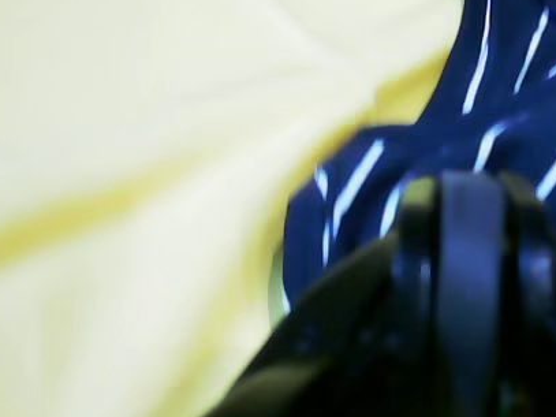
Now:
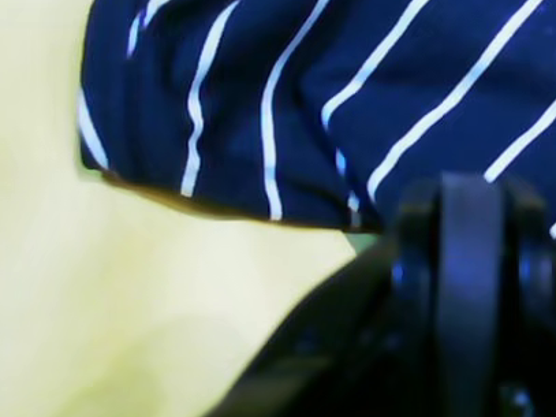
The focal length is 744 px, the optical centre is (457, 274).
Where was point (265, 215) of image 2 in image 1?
hidden
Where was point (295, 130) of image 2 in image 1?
hidden
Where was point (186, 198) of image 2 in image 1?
hidden
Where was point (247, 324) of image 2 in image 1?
out of view
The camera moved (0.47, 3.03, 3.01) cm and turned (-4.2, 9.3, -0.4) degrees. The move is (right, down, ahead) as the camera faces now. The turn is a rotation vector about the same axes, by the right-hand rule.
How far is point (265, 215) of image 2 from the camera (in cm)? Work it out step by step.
In image 1: hidden, so can't triangulate
Depth by eye ≈ 23.6 cm
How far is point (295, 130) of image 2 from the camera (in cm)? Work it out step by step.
In image 1: hidden, so can't triangulate
Depth by eye ≈ 25.0 cm
